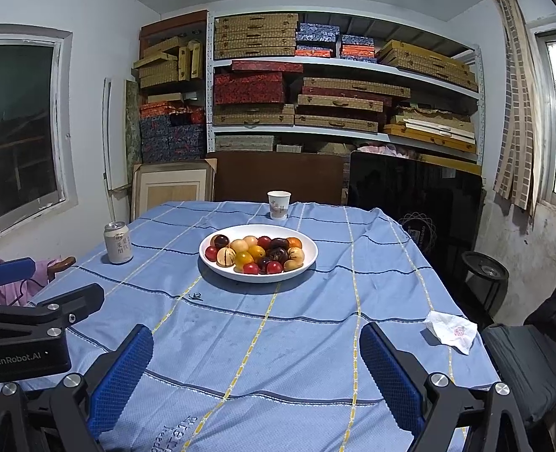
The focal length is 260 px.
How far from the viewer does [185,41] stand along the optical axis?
1520 millimetres

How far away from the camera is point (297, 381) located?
276mm

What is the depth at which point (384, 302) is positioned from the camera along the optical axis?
0.434 metres

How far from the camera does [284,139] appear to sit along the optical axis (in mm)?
1696

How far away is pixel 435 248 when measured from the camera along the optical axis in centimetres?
153.8

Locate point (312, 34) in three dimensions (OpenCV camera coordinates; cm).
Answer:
(24.0, -121.4, 130.2)

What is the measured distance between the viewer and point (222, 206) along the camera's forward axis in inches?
37.61

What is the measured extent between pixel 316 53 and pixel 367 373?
1.702 metres

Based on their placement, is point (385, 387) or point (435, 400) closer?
point (435, 400)

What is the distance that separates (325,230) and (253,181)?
1.002 meters

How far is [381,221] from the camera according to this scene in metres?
0.809

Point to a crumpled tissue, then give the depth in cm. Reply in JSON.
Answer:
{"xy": [451, 331], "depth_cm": 32.0}

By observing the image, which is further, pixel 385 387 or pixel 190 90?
pixel 190 90

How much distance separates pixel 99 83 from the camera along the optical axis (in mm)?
1253

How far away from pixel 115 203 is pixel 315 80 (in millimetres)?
1633

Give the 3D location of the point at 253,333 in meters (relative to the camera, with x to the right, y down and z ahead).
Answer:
(-0.035, 0.160, 0.361)

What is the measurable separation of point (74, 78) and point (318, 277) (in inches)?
69.13

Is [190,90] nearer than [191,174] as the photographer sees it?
No
